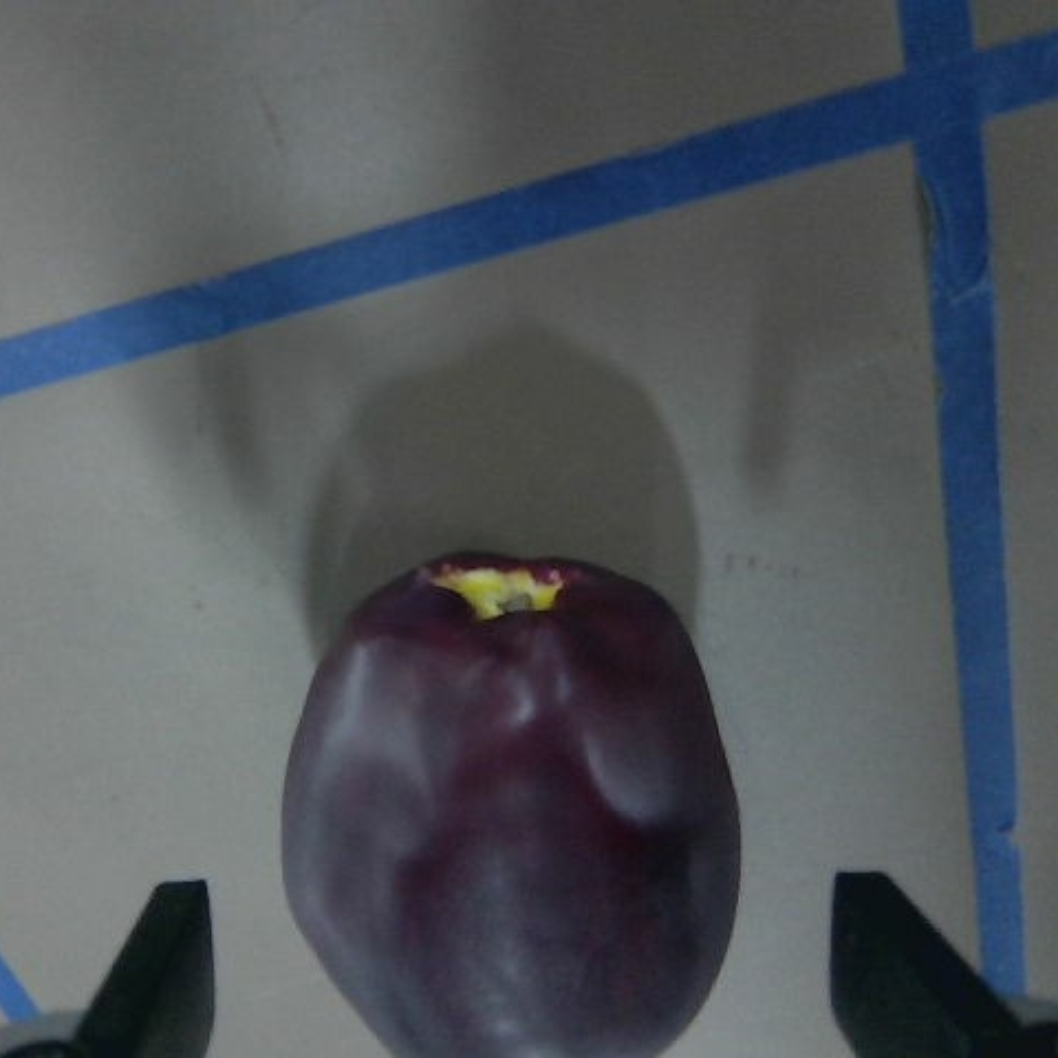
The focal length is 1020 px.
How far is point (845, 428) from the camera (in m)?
0.18
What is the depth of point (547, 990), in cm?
15.1
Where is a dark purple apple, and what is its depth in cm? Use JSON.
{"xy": [510, 805], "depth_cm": 14.7}
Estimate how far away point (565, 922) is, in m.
0.15
